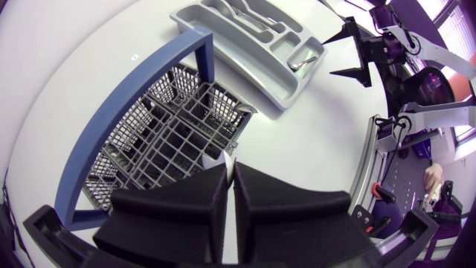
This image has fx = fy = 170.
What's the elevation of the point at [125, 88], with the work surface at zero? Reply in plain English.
It's 21.7 centimeters up.
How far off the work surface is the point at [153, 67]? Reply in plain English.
It's 21.6 centimeters up.
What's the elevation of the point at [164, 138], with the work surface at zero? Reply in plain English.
Its height is 11.9 centimeters.
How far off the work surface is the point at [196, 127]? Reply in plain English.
It's 11.9 centimeters up.
